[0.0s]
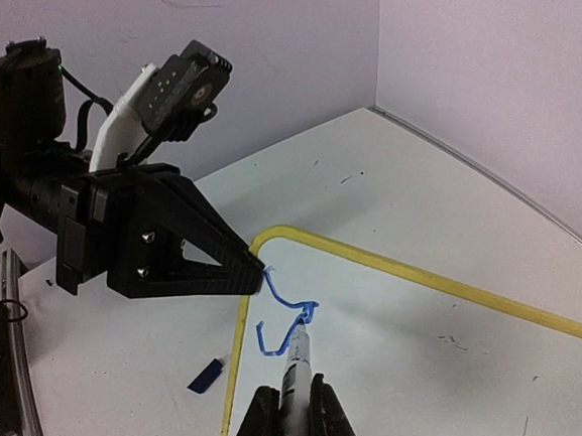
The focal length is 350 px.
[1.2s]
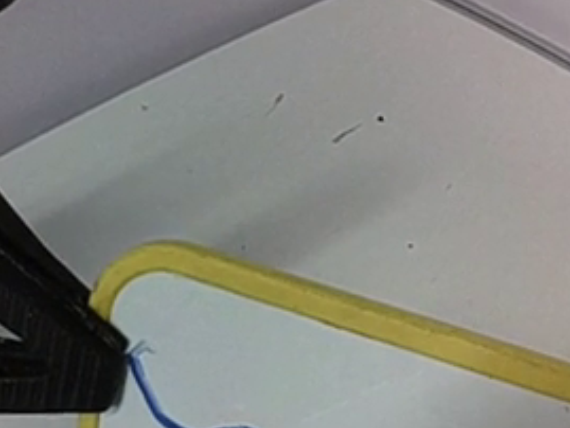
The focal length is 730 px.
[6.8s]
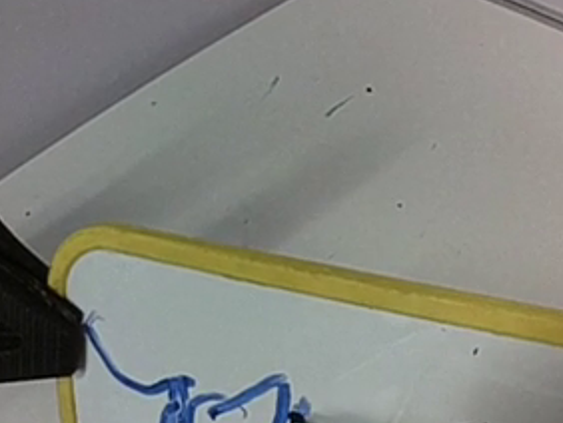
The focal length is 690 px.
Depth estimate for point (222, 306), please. Roughly 0.151m
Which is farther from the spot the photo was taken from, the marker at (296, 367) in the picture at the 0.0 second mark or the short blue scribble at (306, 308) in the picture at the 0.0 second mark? The short blue scribble
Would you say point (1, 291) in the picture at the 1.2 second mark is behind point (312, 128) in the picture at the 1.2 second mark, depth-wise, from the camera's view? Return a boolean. False
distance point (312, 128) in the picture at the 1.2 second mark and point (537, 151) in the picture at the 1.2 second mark Roughly 0.153m
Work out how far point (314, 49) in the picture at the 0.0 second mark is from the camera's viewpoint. Roughly 0.561m
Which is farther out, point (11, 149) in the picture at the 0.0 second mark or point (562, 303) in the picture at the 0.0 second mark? Point (562, 303) in the picture at the 0.0 second mark
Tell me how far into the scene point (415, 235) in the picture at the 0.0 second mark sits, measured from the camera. Roughly 0.433m
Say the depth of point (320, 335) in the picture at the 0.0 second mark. Roughly 0.183m
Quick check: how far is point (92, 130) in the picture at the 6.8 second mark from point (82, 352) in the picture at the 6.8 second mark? Roughly 0.386m
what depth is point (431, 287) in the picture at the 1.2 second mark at Roughly 0.394m
